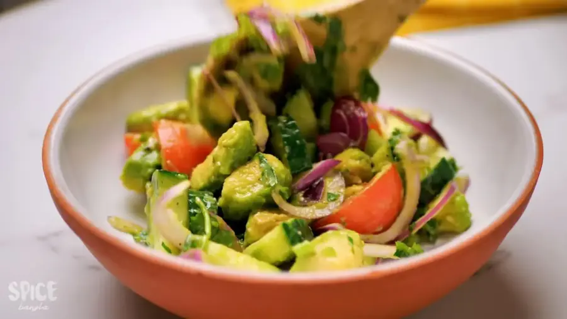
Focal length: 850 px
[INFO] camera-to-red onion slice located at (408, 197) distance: 39.4 centimeters.
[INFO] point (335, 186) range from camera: 39.1 centimeters.
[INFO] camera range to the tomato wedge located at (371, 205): 37.9 centimeters.
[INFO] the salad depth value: 39.1 centimeters.
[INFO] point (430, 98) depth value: 47.1 centimeters.
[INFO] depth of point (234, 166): 38.5 centimeters.
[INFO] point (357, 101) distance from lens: 42.0 centimeters.
